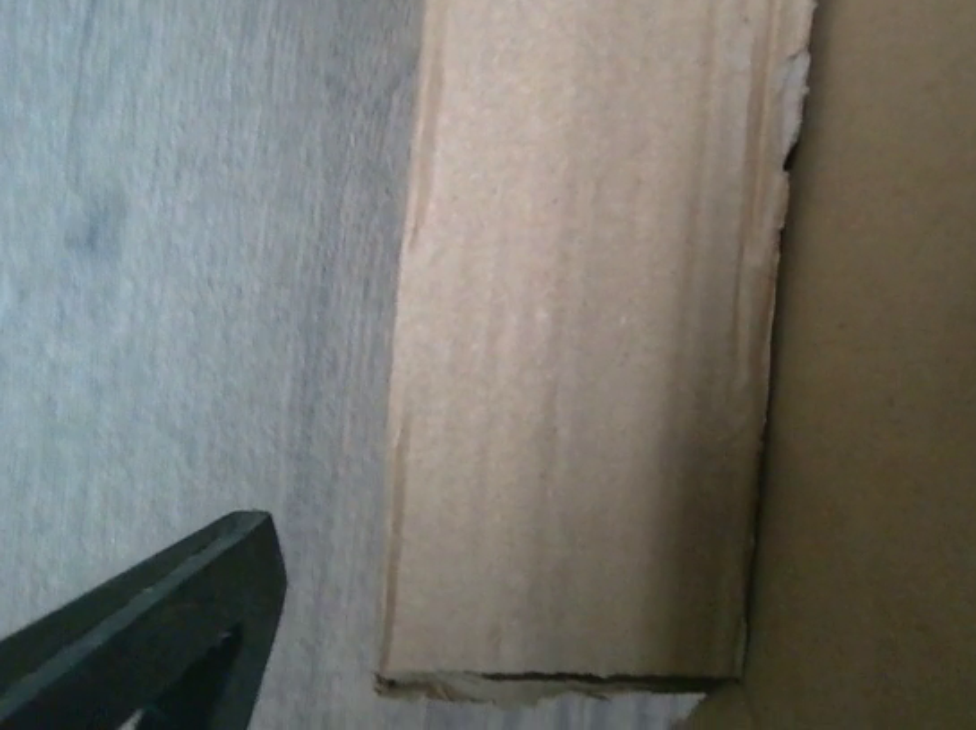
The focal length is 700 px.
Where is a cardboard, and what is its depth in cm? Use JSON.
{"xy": [618, 22], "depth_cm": 8.6}
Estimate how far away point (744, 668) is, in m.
0.090
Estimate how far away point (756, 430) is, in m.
0.090
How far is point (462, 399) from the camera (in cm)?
8.6
